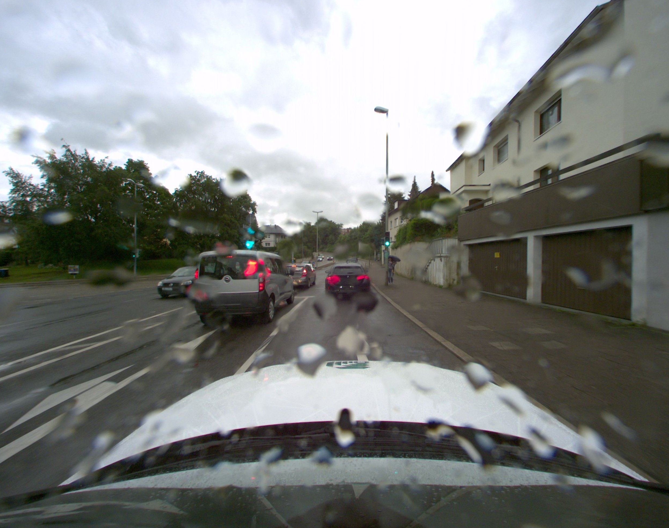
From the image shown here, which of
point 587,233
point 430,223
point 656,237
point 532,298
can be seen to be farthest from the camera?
point 430,223

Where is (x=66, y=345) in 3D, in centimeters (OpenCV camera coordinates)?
(-509, 153, 521)

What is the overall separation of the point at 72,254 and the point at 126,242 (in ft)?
19.9

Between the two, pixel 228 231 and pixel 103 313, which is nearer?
pixel 103 313

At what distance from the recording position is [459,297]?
31.9 ft

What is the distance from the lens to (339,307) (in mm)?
9696

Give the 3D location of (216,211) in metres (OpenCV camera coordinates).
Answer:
(-21.37, -9.49, 48.59)

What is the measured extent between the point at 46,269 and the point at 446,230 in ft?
192

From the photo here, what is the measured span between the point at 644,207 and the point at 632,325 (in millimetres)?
2412

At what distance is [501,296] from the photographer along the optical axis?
32.0 feet

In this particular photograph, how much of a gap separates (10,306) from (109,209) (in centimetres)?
3054

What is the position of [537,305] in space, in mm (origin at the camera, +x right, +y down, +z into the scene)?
(6350, 1276, 7927)

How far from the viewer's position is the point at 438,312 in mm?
7256

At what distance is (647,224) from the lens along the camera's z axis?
515 centimetres

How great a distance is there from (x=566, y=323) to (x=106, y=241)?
155 feet

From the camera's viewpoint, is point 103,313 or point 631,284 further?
point 103,313

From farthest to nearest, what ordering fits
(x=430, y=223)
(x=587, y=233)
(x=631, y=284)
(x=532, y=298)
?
1. (x=430, y=223)
2. (x=532, y=298)
3. (x=587, y=233)
4. (x=631, y=284)

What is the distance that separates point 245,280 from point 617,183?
28.8 feet

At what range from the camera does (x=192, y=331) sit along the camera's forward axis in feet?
19.7

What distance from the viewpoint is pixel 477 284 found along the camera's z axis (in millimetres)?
11872

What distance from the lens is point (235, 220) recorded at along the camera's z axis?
54735 mm

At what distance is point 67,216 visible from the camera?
31.4 m

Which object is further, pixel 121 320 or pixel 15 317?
pixel 15 317
